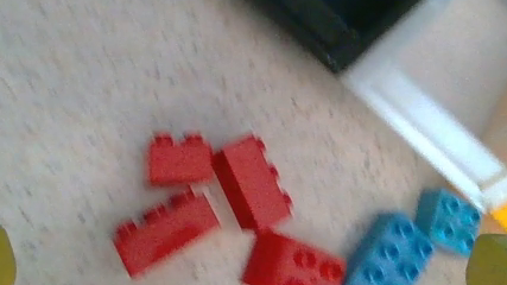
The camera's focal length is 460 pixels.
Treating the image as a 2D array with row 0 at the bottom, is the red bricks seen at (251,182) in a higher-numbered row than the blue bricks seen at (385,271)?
yes
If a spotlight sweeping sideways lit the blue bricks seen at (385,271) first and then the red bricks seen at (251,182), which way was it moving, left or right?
left
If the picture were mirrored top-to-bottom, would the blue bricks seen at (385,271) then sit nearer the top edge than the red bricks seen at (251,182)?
yes
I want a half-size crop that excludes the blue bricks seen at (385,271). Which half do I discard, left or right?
right
